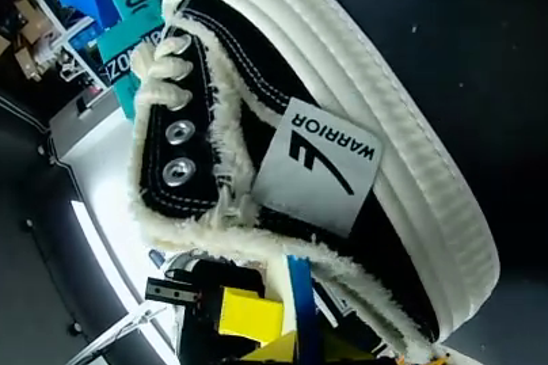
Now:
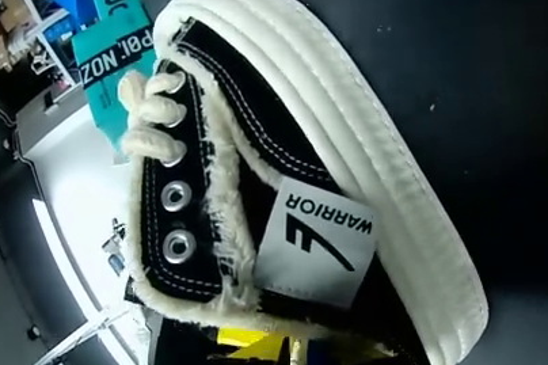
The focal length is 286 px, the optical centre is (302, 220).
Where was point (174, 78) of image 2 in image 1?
[180, 40]
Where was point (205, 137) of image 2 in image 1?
[210, 83]
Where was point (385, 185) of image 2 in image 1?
[383, 111]
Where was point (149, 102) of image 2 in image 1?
[158, 63]
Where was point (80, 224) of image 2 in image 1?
[120, 223]
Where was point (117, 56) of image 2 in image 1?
hidden
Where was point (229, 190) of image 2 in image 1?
[232, 120]
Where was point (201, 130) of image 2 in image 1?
[206, 79]
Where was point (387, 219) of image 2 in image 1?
[387, 143]
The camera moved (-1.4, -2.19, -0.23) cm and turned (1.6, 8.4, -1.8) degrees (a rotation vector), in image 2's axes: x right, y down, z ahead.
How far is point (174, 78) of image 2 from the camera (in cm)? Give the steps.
Match in image 1: (180, 40)
Lens distortion: too large to triangulate
Depth: about 10.0 cm
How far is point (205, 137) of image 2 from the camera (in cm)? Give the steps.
Match in image 1: (210, 83)
Lens distortion: too large to triangulate
Depth: about 9.7 cm
